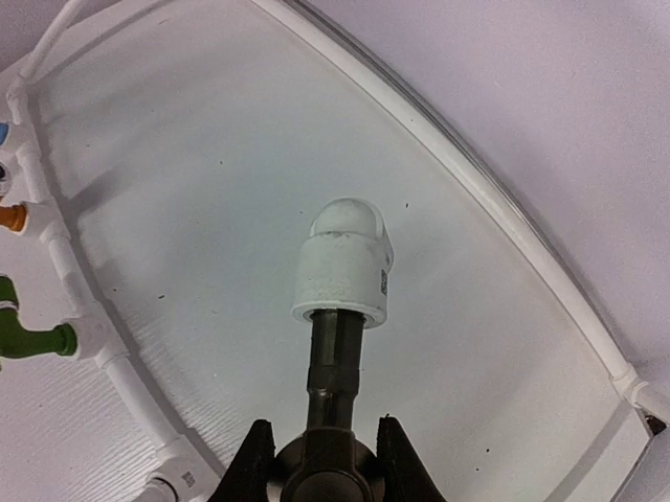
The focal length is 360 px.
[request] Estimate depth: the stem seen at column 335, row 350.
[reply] Approximately 4.8 in
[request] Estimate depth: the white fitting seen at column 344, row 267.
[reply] Approximately 5.2 in
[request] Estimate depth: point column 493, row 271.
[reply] Approximately 14.5 in
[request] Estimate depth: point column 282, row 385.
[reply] Approximately 12.2 in
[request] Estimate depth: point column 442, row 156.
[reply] Approximately 15.5 in
